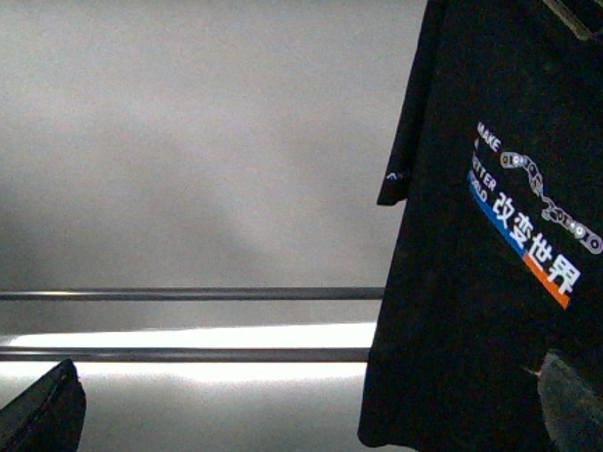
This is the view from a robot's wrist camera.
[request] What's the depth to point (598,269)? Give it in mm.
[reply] Its depth is about 470 mm.
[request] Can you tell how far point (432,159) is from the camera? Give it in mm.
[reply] Its depth is about 709 mm.
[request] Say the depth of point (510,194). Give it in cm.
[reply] Point (510,194) sits about 60.0 cm away.
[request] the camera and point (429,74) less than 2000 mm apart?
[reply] Yes.
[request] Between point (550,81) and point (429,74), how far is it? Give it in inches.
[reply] They're about 7.1 in apart.
